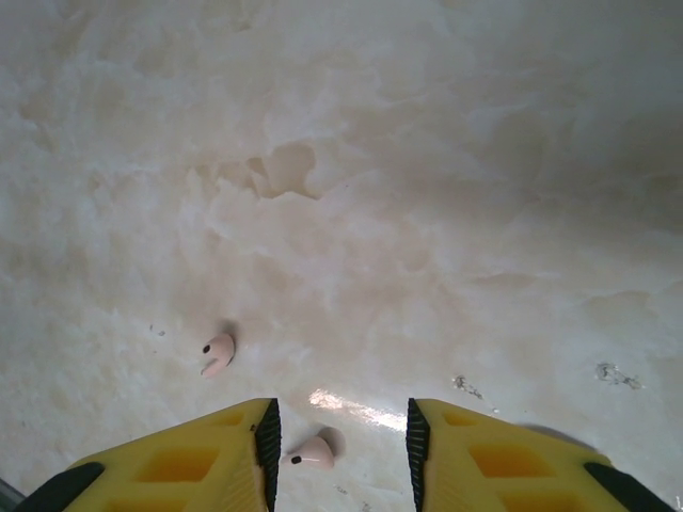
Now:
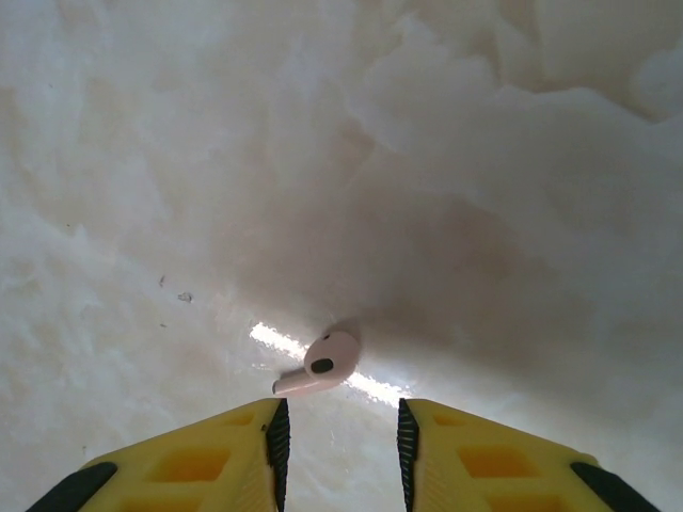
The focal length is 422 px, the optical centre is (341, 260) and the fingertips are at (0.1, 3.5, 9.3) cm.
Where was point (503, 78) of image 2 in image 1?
[259, 195]
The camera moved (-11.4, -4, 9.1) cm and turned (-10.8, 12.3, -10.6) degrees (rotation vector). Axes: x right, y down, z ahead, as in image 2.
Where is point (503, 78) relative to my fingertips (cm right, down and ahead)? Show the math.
Same point in image 1: (259, 195)
Lens distortion: small
Corrected for the turn = (259, 195) rotated by (10.8, -12.3, 10.6) degrees = (176, 78)
Shift in x = 176 - 503 = -327 px
Pixels from centre = 176 - 341 = -165 px
Depth = (focal length · move right - pixels from centre · move ahead) / shift = (422 · (-11.4) - (-165) · 9.1) / (-327) = (-4810.8 - (-1501.5)) / (-327) = -3309.3 / (-327) = 10.1 cm
Right of the camera = (x - centre x) · depth / focal length = (503 - 341) · 10.1 / 422 = 3.9 cm
Down from the camera = (y - centre y) · depth / focal length = (78 - 260) · 10.1 / 422 = -4.4 cm
From the fingertips = (right, down, depth) - fingertips = (3.9, -4.4, 10.1) - (0.1, 3.5, 9.3) = (3.8, -7.9, 0.8) cm
Between the fingers? no
